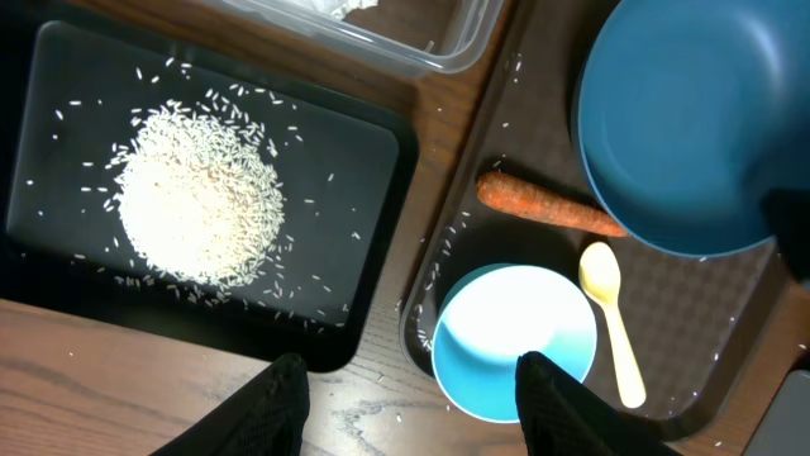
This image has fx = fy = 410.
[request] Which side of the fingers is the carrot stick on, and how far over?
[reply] right by 7.2 cm
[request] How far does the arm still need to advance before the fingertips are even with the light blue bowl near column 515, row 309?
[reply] 19.3 cm
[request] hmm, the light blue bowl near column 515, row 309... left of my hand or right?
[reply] right
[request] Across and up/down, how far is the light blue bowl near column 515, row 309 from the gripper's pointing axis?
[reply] right by 8.5 cm, down by 12.8 cm
